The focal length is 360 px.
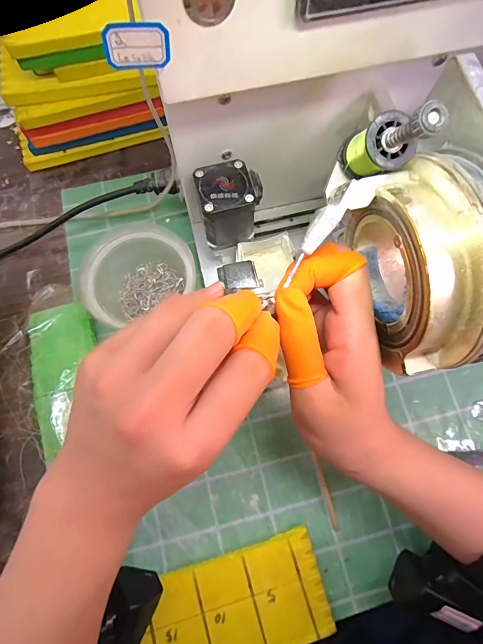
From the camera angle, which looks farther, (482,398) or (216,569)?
(482,398)

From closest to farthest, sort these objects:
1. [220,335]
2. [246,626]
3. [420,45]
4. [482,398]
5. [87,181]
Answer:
[220,335]
[420,45]
[246,626]
[482,398]
[87,181]

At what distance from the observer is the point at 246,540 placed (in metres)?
0.30

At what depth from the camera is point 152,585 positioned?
250mm

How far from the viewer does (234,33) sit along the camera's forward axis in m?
0.16

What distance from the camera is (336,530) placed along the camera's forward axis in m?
0.30

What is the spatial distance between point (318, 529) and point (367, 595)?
6.2cm

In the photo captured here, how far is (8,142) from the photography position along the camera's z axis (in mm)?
411

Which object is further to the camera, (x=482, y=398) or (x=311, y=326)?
(x=482, y=398)

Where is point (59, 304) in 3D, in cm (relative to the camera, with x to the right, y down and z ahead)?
(-17.8, -1.7, 35.2)

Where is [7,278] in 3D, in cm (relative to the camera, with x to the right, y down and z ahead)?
(-23.9, -4.4, 36.7)

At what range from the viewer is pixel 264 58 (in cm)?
17.6

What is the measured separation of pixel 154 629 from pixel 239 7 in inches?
15.46

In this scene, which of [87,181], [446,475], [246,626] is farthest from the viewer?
[87,181]

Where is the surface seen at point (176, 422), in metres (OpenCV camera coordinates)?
(-0.027, 0.042, 0.148)

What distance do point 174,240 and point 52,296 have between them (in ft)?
0.46

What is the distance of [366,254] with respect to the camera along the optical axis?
0.23 metres

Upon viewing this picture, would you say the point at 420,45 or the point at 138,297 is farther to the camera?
the point at 138,297

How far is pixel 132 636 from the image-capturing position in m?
0.23

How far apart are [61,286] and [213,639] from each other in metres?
0.33

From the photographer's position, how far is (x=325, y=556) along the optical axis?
0.983ft

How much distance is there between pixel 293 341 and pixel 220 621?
236 millimetres

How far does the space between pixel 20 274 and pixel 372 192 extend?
346mm
